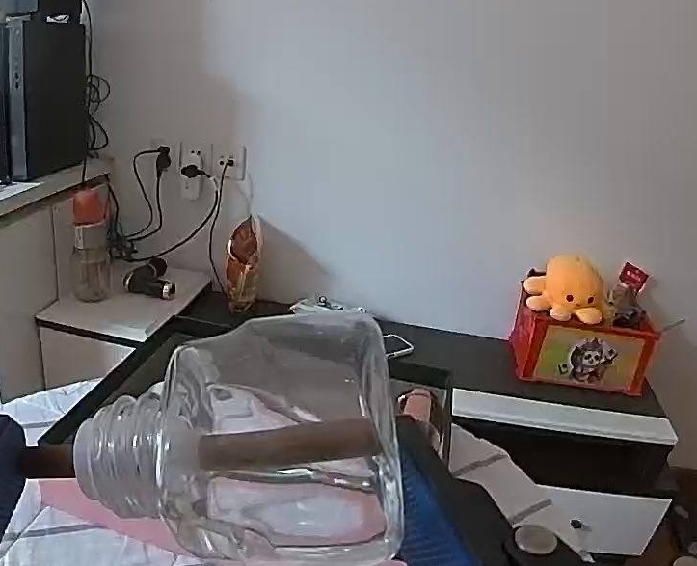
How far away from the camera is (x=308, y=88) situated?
1348mm

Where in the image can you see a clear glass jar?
(294, 461)

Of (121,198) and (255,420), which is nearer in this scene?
(255,420)

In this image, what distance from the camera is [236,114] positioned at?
1.384 metres

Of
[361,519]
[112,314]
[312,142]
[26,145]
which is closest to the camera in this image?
[361,519]

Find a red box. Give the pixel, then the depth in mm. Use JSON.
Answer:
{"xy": [583, 350], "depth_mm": 1253}

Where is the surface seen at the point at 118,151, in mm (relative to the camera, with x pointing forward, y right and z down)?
(1443, -591, -346)

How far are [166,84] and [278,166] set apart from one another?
1.151ft

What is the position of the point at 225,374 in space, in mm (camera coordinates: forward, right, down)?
(100, -21, 16)

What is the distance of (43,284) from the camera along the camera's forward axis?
3.991ft

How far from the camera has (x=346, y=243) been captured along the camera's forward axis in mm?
1460

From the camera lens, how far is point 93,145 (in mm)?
1437

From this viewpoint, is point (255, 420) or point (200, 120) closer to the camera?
point (255, 420)

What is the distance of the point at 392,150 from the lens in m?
1.376

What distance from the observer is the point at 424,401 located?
50.7 centimetres

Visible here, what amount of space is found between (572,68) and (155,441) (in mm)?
1407

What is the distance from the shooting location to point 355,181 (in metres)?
1.409

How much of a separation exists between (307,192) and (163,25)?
1.805 ft

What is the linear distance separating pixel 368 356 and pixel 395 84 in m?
1.315
